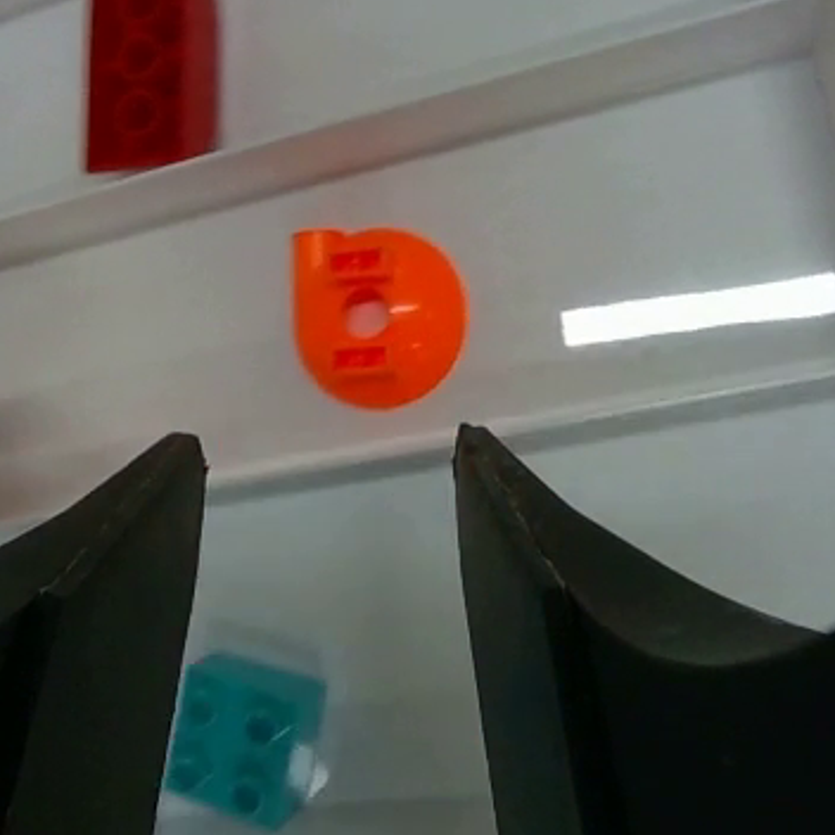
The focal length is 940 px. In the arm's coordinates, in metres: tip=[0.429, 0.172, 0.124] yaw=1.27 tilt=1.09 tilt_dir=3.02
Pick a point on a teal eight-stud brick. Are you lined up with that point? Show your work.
Teal eight-stud brick: at (247, 712)
Where the gripper would land if it went straight down: (461, 471)
Gap right in the picture ≈ -0.048 m
Gap up in the picture ≈ -0.057 m
Picture right, in the arm's axes = (cos(yaw), sin(yaw)) = (cos(1.27), sin(1.27)) = (0.296, 0.955)
Picture up, in the arm's axes = (-sin(yaw), cos(yaw)) = (-0.955, 0.296)
Move = gap right × picture right + gap up × picture up = -0.048 × (0.296, 0.955) + (-0.057) × (-0.955, 0.296) = (0.040, -0.063) m
Goal = tip + move = (0.429, 0.172) + (0.040, -0.063) = (0.469, 0.109) m
Length of the move = √(0.040² + (-0.063)²) = 0.075 m
Lined up (within 0.02 m)? 0.075 ≥ 0.02, so no
